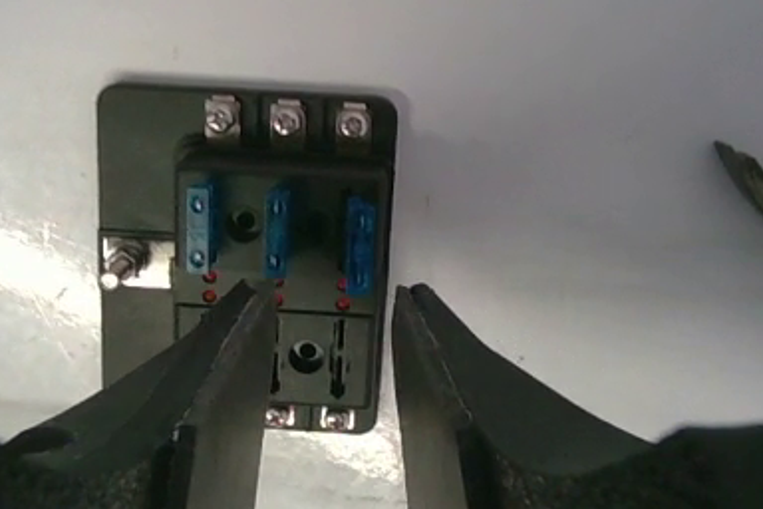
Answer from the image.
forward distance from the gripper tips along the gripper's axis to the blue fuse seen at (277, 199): 2.3 centimeters
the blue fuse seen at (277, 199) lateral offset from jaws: left by 0.9 centimeters
